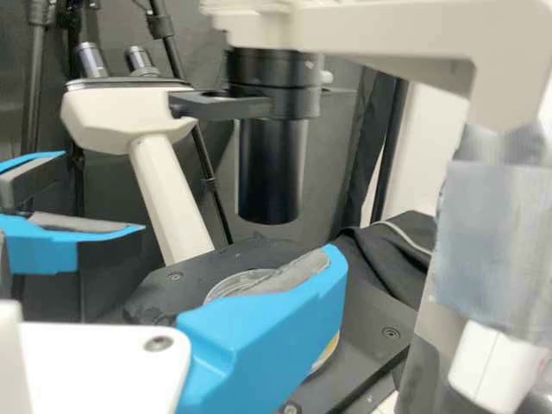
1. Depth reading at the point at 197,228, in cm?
39 cm
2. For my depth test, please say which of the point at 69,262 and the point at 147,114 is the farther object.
the point at 147,114
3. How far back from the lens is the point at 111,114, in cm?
40 cm
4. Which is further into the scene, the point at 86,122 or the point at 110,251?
the point at 86,122
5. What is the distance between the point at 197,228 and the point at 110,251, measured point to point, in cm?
12 cm
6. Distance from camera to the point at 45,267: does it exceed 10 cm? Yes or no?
yes
